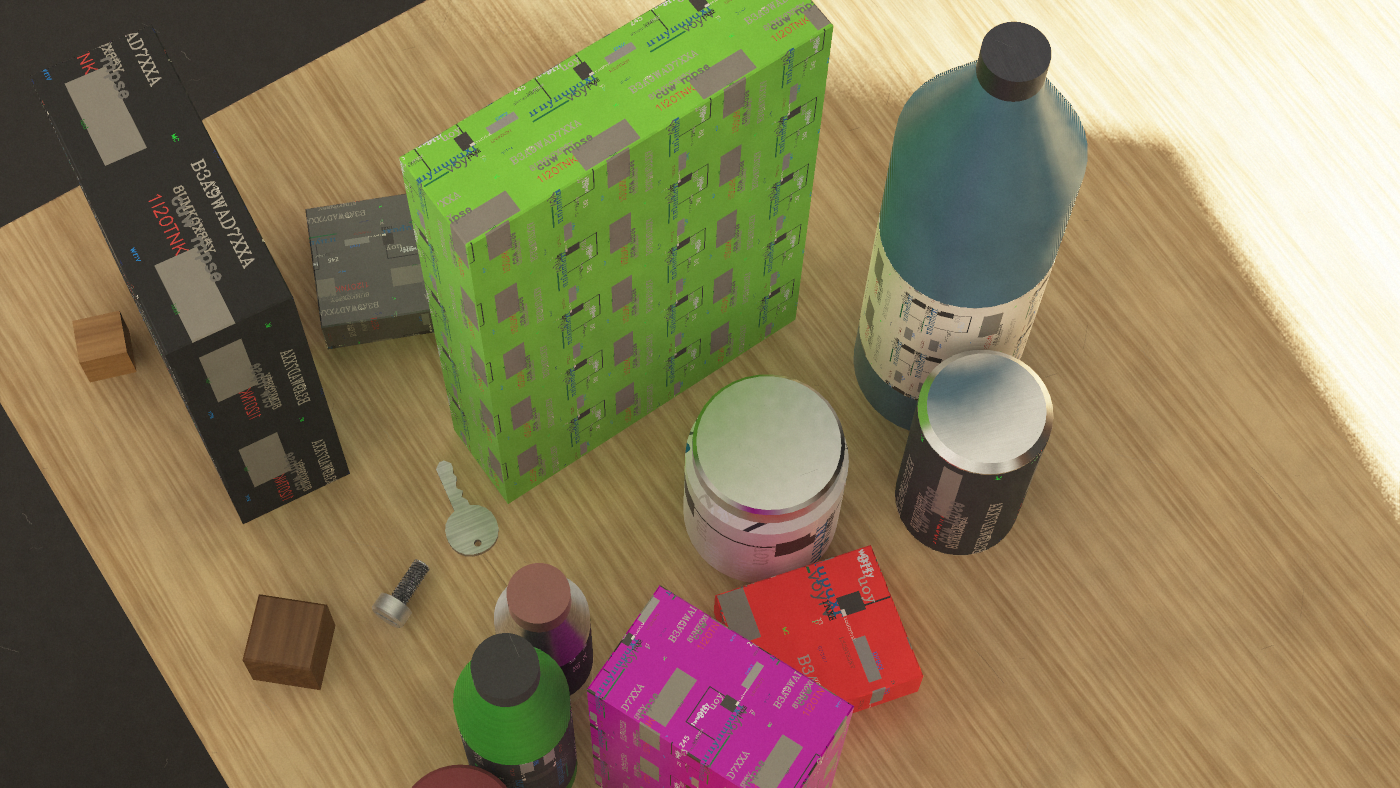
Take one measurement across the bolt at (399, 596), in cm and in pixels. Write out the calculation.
Actual span ≈ 3.7 cm
Opposite edges: (384, 620), (423, 562)
Apparent span = √((423 - 384)² + (620 - 562)²) = 70 px
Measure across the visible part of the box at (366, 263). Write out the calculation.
Actual span ≈ 7.8 cm
Opposite edges: (357, 201), (379, 340)
Apparent span = √((379 - 357)² + (340 - 201)²) = 141 px
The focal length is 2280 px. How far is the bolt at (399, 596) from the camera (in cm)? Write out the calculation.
Distance = focal length · actual span / apparent span = 2280 · 3.7 / 70 = 120.5 cm
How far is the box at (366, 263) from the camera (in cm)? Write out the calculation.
Distance = focal length · actual span / apparent span = 2280 · 7.8 / 141 = 126.1 cm
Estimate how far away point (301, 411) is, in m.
1.123
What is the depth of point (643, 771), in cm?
106.5
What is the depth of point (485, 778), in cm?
104.9
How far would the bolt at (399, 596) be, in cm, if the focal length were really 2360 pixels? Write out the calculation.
Distance = focal length · actual span / apparent span = 2360 · 3.7 / 70 = 124.7 cm
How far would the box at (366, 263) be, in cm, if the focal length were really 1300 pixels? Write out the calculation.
Distance = focal length · actual span / apparent span = 1300 · 7.8 / 141 = 71.9 cm
